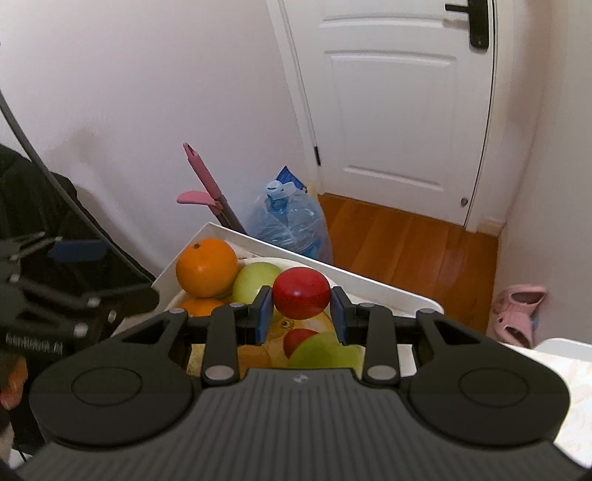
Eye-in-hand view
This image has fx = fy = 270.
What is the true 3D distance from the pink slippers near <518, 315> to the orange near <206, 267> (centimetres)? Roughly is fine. roughly 63 cm
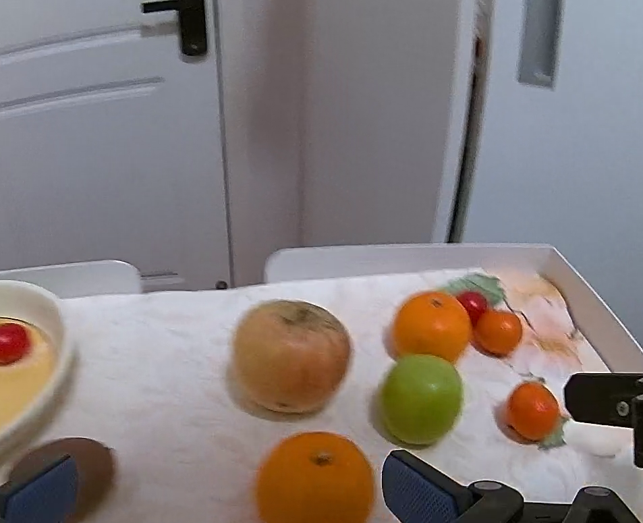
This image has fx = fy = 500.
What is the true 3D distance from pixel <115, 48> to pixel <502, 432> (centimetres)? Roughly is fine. roughly 115 cm
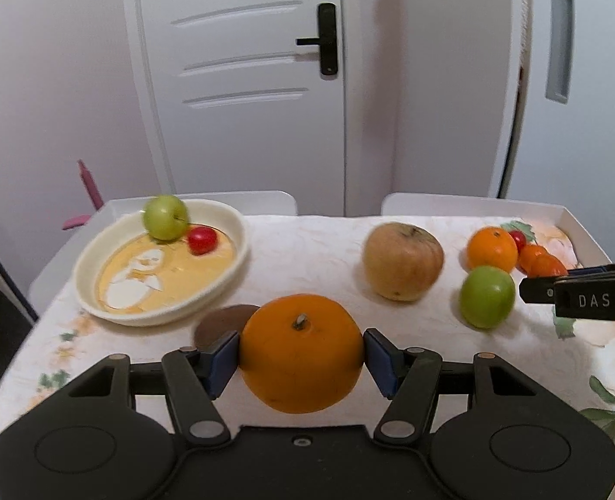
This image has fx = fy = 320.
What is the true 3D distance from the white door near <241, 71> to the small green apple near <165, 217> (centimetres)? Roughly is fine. roughly 97 cm
